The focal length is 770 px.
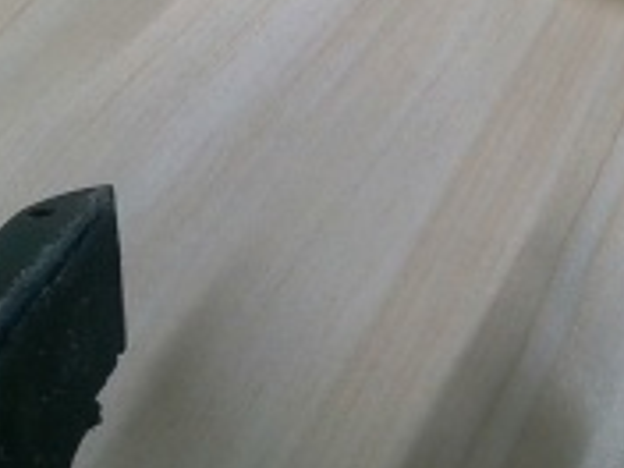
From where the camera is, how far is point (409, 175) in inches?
5.20

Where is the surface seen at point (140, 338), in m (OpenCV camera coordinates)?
(-0.026, 0.016, 0.121)

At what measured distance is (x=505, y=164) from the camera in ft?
0.44

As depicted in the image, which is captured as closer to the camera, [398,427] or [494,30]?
[398,427]

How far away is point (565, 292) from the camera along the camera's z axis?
126mm

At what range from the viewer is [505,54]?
0.465ft

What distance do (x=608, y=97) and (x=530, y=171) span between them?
0.075 ft

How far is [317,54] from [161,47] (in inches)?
1.11

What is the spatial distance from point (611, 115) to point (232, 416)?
0.280 feet

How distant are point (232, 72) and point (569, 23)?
66 millimetres

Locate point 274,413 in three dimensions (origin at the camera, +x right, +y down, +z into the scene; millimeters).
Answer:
(-5, 27, 117)

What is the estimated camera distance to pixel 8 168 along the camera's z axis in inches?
5.09

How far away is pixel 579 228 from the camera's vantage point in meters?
0.13

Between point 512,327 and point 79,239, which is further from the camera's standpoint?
point 512,327

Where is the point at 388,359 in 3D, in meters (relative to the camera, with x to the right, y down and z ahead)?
(0.012, 0.019, 0.121)

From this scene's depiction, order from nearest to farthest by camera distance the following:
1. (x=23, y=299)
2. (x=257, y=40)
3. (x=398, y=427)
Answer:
(x=23, y=299) → (x=398, y=427) → (x=257, y=40)

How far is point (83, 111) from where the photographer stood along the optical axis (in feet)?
0.44

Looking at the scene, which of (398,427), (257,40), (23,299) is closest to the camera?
(23,299)

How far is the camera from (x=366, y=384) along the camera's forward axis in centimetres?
11.9

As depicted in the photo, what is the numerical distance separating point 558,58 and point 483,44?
0.56 inches

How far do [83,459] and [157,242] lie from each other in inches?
1.34

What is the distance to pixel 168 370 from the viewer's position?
11.9 centimetres

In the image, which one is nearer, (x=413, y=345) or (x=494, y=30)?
(x=413, y=345)
